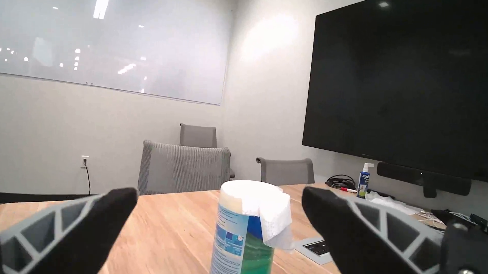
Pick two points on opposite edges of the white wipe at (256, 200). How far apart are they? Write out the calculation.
Actual size ≈ 12.9 cm
Opposite edges: (235, 180), (291, 233)
Size in pixels = √((291 − 235)² + (233 − 180)²) = 77 px
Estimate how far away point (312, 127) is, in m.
1.700
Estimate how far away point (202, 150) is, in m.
1.281
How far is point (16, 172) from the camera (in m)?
2.070
